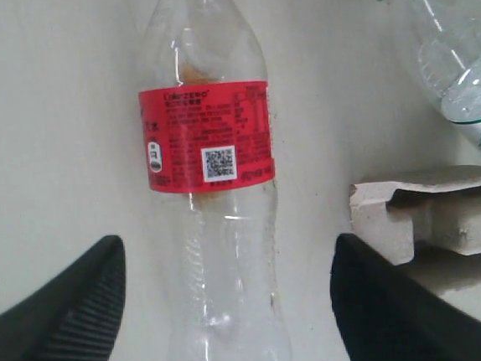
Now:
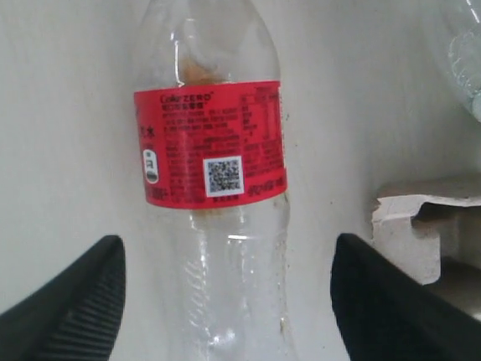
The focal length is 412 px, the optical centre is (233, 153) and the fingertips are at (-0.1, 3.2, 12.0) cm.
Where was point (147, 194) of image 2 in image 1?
[151, 182]
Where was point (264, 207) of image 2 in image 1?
[255, 191]
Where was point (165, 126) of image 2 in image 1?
[168, 120]
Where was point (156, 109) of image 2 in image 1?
[159, 106]
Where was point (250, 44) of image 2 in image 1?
[240, 50]
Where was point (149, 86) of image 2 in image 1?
[153, 86]
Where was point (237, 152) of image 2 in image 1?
[231, 142]
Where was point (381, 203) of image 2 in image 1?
[358, 189]
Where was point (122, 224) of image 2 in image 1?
[127, 215]
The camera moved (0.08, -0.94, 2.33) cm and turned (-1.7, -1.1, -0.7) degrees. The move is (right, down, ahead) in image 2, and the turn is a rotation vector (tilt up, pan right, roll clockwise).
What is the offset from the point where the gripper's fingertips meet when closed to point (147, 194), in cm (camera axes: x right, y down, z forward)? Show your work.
Same point in image 1: (151, 182)
Lens distortion: small
Corrected for the turn = (151, 182) rotated by (1.7, 1.1, 0.7) degrees = (159, 169)
Parallax in y = 169 - 194 = -25 px
Pixels from centre = 169 - 153 = 16 px
Depth = (focal length * move down - pixels from centre * move ahead) / parallax = (412 * (-0.94) - 16 * 2.33) / (-25) = (-387.28 - 37.28) / (-25) = -424.56 / (-25) = 17.0 cm
Right of the camera = (x - centre x) * depth / focal length = (147 - 233) * 17.0 / 412 = -3.5 cm
Down from the camera = (y - centre y) * depth / focal length = (194 - 153) * 17.0 / 412 = 1.7 cm
Offset = (right, down, depth) - fingertips = (-3.5, 1.7, 17.0) - (-0.1, 3.2, 12.0) = (-3.4, -1.5, 5.0) cm
Between the fingers? no
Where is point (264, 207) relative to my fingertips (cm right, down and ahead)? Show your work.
Same point in image 1: (255, 191)
Lens distortion: small
Corrected for the turn = (255, 191) rotated by (1.7, 1.1, 0.7) degrees = (262, 179)
Parallax in y = 179 - 207 = -28 px
Pixels from centre = 179 - 153 = 26 px
Depth = (focal length * move down - pixels from centre * move ahead) / parallax = (412 * (-0.94) - 26 * 2.33) / (-28) = (-387.28 - 60.58) / (-28) = -447.86 / (-28) = 16.0 cm
Right of the camera = (x - centre x) * depth / focal length = (264 - 233) * 16.0 / 412 = 1.2 cm
Down from the camera = (y - centre y) * depth / focal length = (207 - 153) * 16.0 / 412 = 2.1 cm
Offset = (right, down, depth) - fingertips = (1.2, 2.1, 16.0) - (-0.1, 3.2, 12.0) = (1.3, -1.1, 4.0) cm
Between the fingers? no
